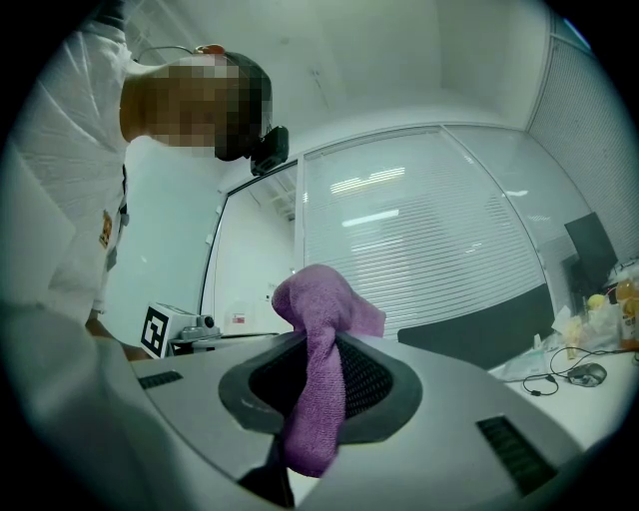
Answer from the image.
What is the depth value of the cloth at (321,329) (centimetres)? 9.9 centimetres, roughly.
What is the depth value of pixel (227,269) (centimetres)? 159.3 centimetres, roughly.
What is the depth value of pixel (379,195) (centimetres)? 79.3 centimetres, roughly.
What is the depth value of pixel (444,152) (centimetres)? 74.5 centimetres, roughly.
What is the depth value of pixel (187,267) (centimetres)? 93.1 centimetres, roughly.
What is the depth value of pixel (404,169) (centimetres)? 80.3 centimetres, roughly.
